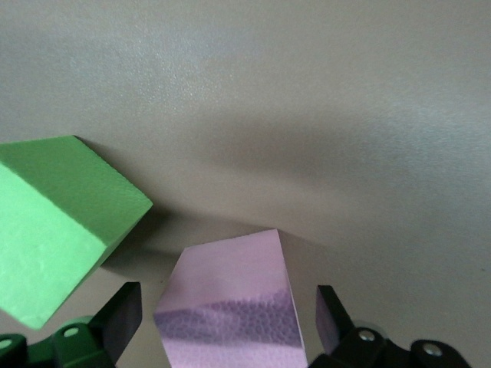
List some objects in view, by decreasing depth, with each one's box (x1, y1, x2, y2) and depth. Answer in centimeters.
purple foam block: [154, 230, 308, 368], 12.2 cm
green foam block: [0, 136, 152, 329], 11.8 cm

